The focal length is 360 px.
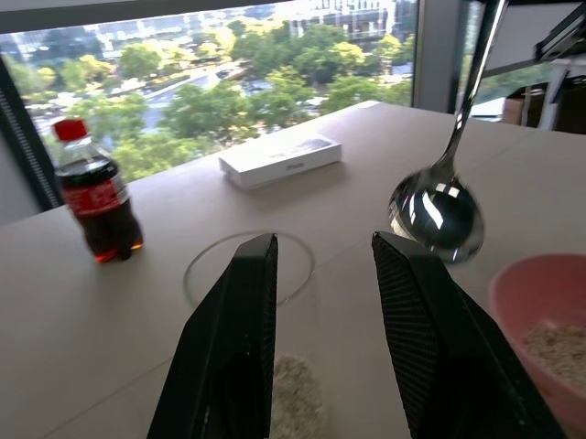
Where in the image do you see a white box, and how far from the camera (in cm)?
(280, 158), 54.6 cm

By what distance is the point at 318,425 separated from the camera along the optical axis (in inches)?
8.32

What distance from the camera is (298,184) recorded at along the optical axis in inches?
20.48

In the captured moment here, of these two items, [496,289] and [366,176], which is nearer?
[496,289]

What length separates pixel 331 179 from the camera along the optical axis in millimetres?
523

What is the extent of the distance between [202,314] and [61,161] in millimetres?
348

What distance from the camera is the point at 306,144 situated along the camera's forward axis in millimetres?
577

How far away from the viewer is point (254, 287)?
6.9 centimetres

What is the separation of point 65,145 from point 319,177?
1.049 feet

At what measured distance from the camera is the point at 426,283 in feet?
0.226

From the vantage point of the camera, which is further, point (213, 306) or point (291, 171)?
point (291, 171)

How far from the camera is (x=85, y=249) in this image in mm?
414

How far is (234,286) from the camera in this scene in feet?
0.229

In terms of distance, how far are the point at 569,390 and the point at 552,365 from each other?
7.6 centimetres

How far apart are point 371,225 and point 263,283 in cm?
34.4

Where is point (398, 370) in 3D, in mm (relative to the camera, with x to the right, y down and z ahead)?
(23, 32, 78)

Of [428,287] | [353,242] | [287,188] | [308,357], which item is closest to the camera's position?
[428,287]

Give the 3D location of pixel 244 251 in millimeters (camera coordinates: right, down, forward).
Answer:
(-12, 7, 82)
